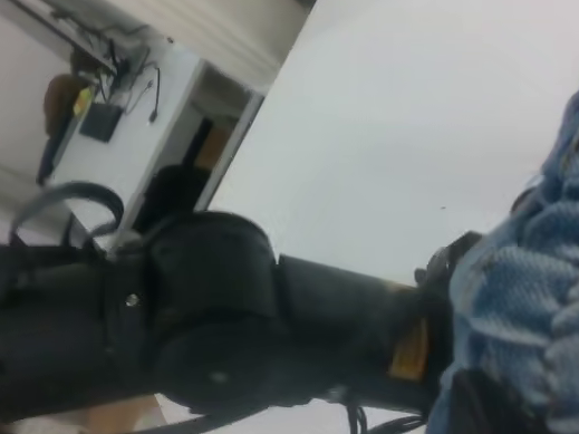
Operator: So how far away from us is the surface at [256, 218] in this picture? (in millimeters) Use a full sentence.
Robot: The surface at [256, 218] sits 826 mm from the camera.
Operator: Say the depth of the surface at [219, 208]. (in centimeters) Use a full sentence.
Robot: Seen from the camera, the surface at [219, 208] lies at a depth of 92.2 cm.
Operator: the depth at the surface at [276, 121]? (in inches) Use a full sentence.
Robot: Looking through the camera, the surface at [276, 121] is about 34.9 in away.
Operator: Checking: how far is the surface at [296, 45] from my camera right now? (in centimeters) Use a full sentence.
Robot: In this image, the depth of the surface at [296, 45] is roughly 93.1 cm.
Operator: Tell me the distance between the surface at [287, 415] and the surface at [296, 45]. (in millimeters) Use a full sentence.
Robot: The surface at [287, 415] and the surface at [296, 45] sit about 519 mm from each other.
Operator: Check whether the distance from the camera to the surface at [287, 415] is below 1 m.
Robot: yes
